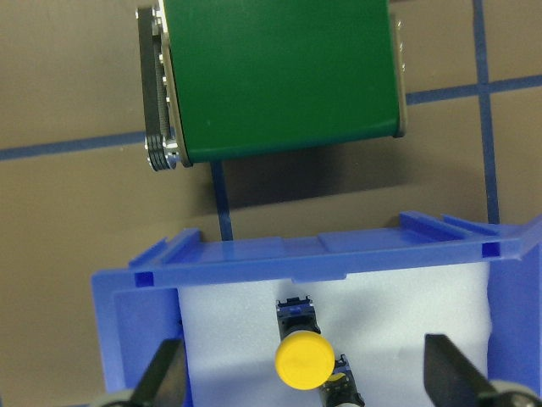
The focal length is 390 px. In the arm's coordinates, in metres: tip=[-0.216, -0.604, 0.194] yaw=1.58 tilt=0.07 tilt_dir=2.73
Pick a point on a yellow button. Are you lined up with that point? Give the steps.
Yellow button: at (306, 356)
Spot straight below the gripper: (281, 257)
Error right in the image ≈ 0.011 m
Error up in the image ≈ -0.046 m
Image right, in the arm's axes = (cos(yaw), sin(yaw)) = (cos(1.58), sin(1.58)) = (-0.009, 1.000)
Image up, in the arm's axes = (-sin(yaw), cos(yaw)) = (-1.000, -0.009)
Move = error right × image right + error up × image up = 0.011 × (-0.009, 1.000) + (-0.046) × (-1.000, -0.009) = (0.046, 0.011) m
New position = tip + move = (-0.216, -0.604) + (0.046, 0.011) = (-0.170, -0.593) m
Distance to move = √(0.046² + 0.011²) = 0.047 m
Lined up (within 0.02 m)? 0.047 ≥ 0.02, so no
